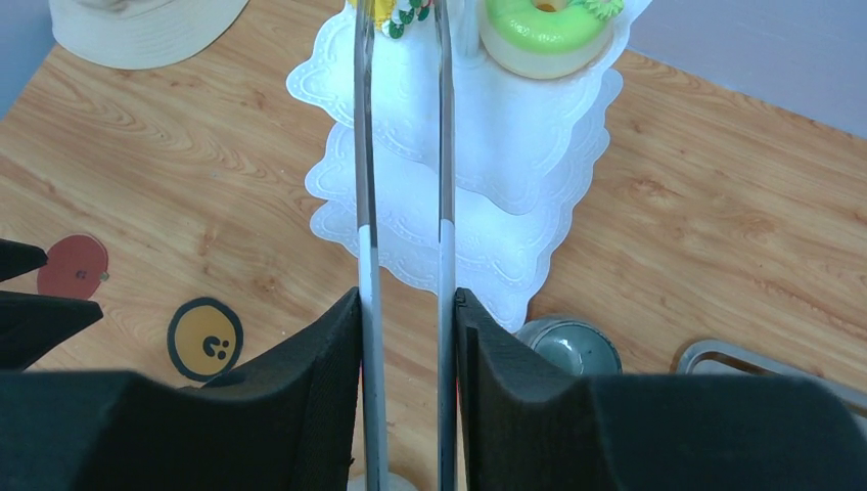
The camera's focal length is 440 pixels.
Which of the donut at <542, 26> and the white stand at <511, 153> is closer to the fingertips? The white stand
